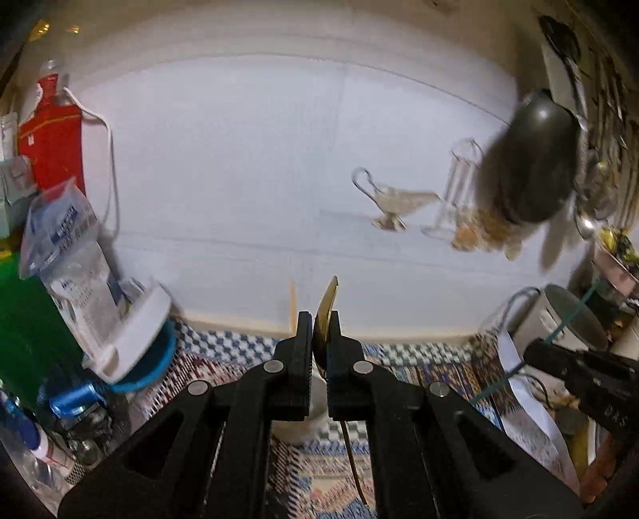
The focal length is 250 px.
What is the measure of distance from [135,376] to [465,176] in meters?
0.578

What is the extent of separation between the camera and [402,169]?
0.297m

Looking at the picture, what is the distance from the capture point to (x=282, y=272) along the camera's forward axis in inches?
14.63

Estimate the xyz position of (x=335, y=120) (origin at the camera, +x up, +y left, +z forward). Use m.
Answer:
(0.165, -0.018, 0.264)

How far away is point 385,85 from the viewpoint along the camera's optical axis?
0.785ft

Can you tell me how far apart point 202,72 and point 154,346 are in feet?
1.366

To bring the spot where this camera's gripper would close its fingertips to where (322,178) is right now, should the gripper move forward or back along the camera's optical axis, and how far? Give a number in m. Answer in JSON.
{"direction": "forward", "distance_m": 0.171}

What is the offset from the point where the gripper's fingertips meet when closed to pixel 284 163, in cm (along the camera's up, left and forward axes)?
(15.2, 4.4, 15.9)

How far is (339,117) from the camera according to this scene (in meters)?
0.261

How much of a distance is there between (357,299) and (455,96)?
1.158 feet

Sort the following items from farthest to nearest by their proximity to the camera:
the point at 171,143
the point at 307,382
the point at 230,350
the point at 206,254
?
the point at 230,350 → the point at 206,254 → the point at 171,143 → the point at 307,382

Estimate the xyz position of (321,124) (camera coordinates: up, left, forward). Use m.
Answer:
(0.160, -0.001, 0.266)

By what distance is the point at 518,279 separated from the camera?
410 mm

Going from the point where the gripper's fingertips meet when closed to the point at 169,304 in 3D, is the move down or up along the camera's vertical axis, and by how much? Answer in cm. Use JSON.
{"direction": "down", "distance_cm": 3.4}

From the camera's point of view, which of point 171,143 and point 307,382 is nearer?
point 307,382

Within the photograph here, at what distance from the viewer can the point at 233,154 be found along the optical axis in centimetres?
27.8

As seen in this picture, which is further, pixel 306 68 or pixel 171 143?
pixel 171 143

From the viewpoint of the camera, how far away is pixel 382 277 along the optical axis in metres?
0.385

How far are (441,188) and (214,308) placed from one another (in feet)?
1.382

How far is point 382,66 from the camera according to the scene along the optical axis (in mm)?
225

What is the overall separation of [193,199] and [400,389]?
334 mm

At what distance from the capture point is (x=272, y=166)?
0.951 ft

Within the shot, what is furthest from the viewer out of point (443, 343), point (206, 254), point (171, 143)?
point (443, 343)

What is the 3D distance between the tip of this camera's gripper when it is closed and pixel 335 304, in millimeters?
283

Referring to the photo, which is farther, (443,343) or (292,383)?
(443,343)

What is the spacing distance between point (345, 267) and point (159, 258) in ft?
1.009

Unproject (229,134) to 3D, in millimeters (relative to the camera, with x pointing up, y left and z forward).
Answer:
(153, 112, 264)
